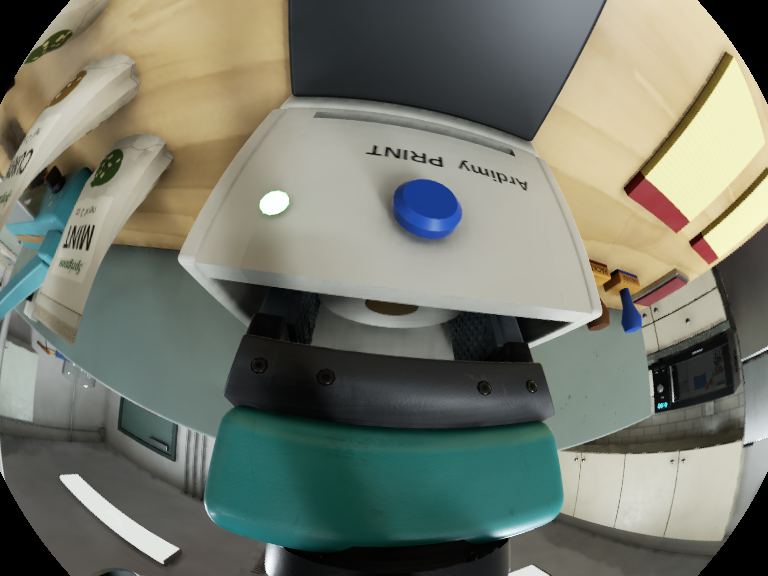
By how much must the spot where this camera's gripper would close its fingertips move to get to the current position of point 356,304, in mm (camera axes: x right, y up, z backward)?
(-17, -15, 12)

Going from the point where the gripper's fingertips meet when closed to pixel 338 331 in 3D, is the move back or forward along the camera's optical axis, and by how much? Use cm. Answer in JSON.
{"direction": "forward", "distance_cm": 3.2}

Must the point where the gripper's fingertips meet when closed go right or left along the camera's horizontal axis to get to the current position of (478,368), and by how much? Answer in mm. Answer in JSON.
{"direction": "right", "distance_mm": 23}

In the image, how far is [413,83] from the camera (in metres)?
0.084

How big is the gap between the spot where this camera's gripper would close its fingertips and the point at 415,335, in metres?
0.057

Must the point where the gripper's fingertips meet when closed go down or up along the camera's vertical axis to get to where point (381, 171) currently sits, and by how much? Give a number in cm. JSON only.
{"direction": "up", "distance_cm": 2.8}

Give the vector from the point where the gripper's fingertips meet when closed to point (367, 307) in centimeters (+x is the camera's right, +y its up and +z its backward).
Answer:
(-1.2, -1.7, 1.0)

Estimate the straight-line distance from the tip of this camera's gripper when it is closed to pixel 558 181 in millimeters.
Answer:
133

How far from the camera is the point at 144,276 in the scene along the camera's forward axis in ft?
0.754

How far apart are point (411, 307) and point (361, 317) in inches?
1.27

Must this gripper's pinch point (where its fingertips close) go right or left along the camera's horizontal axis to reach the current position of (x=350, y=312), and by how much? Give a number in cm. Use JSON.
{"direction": "left", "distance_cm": 2.2}

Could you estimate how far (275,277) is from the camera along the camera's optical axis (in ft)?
0.184

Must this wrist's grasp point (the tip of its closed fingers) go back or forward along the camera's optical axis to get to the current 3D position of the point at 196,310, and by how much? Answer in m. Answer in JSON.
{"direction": "forward", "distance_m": 0.096}

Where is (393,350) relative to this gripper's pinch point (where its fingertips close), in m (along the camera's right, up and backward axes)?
(0.002, -0.048, -0.031)

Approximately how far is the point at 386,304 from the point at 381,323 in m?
0.030

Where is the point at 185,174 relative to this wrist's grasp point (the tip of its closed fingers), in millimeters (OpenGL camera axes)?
(-165, 84, -18)

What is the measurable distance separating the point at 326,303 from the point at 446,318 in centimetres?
6.1

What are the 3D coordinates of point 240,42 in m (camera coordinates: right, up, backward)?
(-0.071, 0.122, -0.071)

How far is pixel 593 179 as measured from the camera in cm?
12.6

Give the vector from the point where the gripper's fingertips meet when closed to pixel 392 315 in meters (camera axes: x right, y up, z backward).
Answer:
(0.000, -0.021, 0.003)
